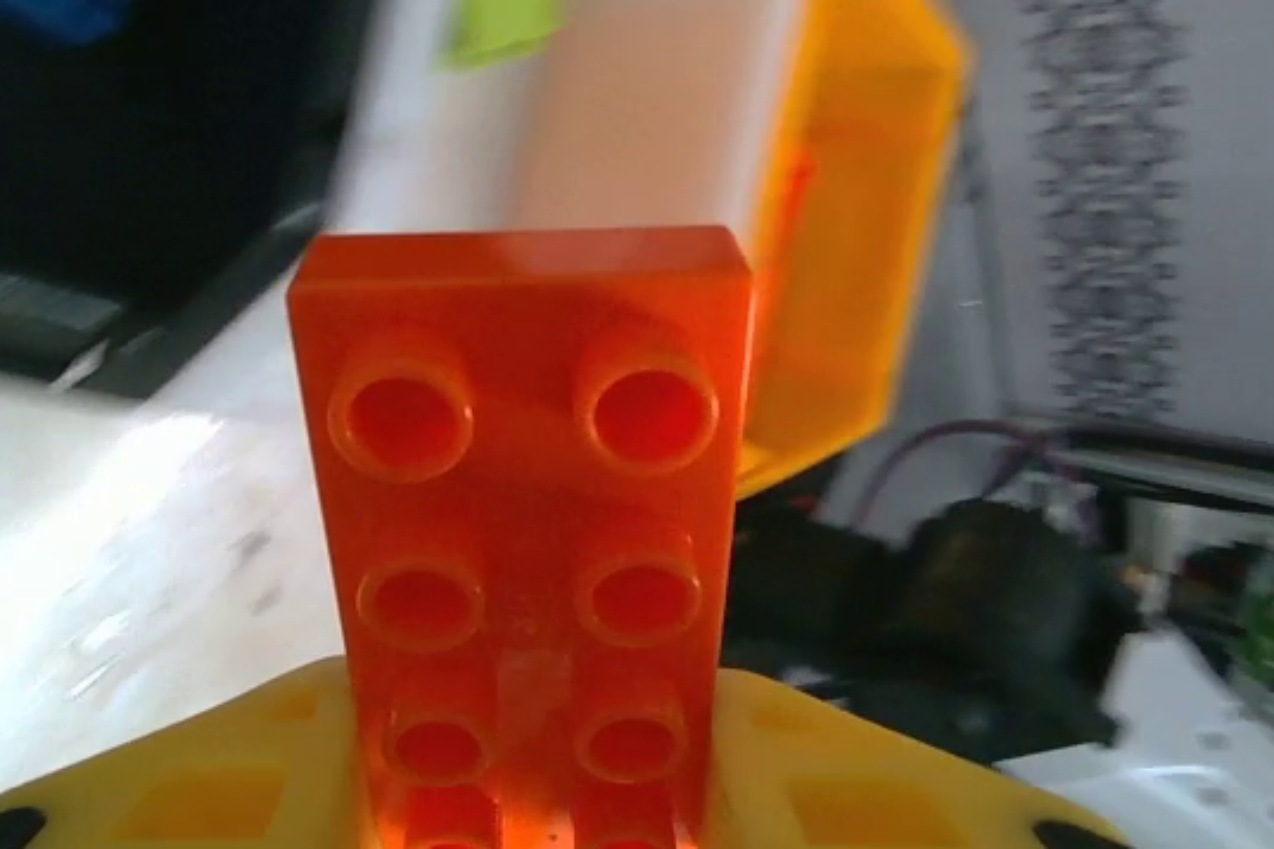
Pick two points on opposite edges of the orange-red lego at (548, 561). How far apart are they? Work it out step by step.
Actual size ~ 3.0 cm
Edges: (333, 568), (727, 557)
Size in pixels = sqrt((727 - 333)**2 + (568 - 557)**2) = 394 px
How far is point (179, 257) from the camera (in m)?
0.16
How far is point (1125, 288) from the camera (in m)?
0.57
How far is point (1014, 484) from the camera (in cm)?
70.3
